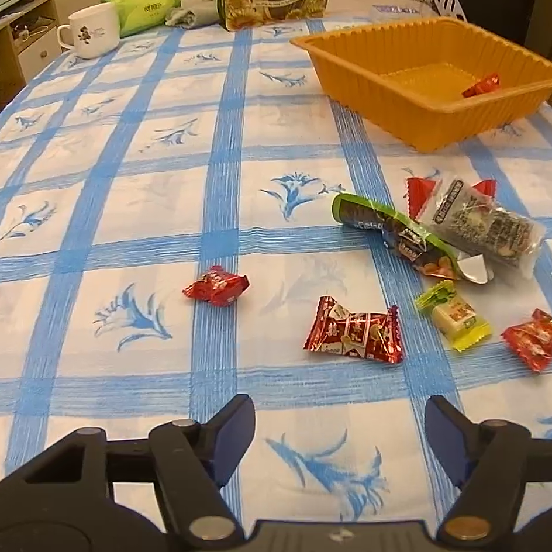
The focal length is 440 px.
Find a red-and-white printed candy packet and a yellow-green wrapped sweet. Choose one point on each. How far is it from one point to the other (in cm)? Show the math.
Red-and-white printed candy packet: pixel (355, 330), depth ≈ 24.6 cm
Yellow-green wrapped sweet: pixel (452, 315), depth ≈ 26.1 cm
Offset in the image plane ≈ 6.1 cm
Depth offset = 26.1 - 24.6 = 1.5 cm
Total distance = √(offset in the image plane² + depth offset²) = √(6.1² + 1.5²) = 6.3 cm
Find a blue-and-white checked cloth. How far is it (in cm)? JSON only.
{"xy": [130, 178], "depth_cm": 35.3}
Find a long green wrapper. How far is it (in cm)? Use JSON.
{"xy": [393, 234], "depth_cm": 29.0}
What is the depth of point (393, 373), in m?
0.25
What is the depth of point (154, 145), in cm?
38.7
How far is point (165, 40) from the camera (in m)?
0.60
